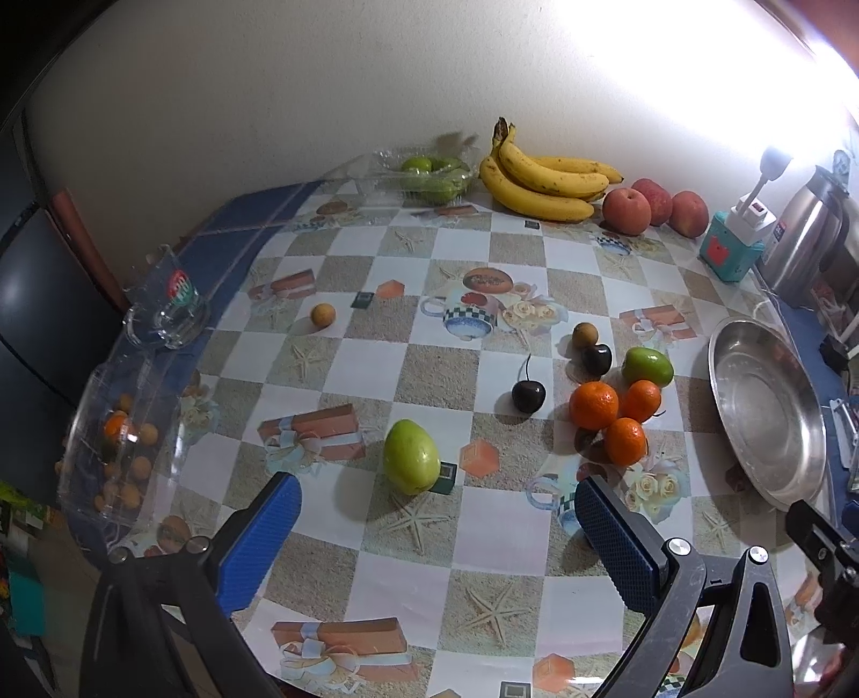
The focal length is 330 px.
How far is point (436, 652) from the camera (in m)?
0.168
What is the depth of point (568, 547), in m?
0.203
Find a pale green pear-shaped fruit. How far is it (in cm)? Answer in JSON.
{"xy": [413, 466], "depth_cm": 21.3}
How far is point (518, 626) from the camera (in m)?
0.175
